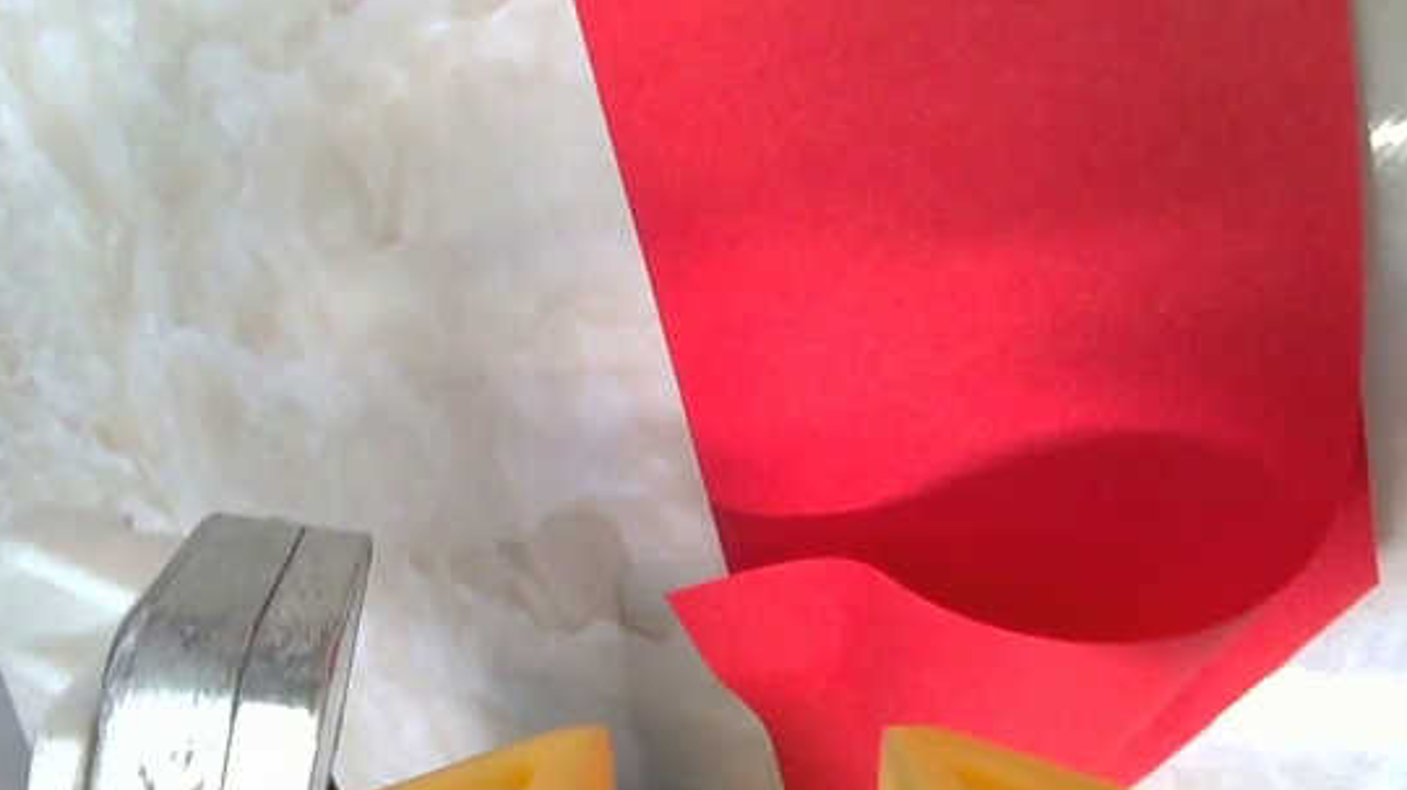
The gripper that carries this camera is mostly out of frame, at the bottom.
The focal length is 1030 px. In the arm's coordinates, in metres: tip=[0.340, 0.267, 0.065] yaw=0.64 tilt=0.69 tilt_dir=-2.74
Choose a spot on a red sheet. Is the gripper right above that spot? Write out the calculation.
Red sheet: at (970, 35)
Going straight down, the gripper lands at: (1011, 555)
Gap right in the picture: about -0.009 m
Gap up in the picture: about 0.065 m
Picture right, in the arm's axes = (cos(yaw), sin(yaw)) = (cos(0.64), sin(0.64)) = (0.802, 0.597)
Picture up, in the arm's axes = (-sin(yaw), cos(yaw)) = (-0.597, 0.802)
Move = gap right * picture right + gap up * picture up = -0.009 * (0.802, 0.597) + 0.065 * (-0.597, 0.802) = (-0.046, 0.047) m
Goal = tip + move = (0.340, 0.267) + (-0.046, 0.047) = (0.294, 0.314) m
Length of the move = sqrt((-0.046)^2 + 0.047^2) = 0.066 m
Lined up (within 0.02 m)? 0.066 >= 0.02, so no
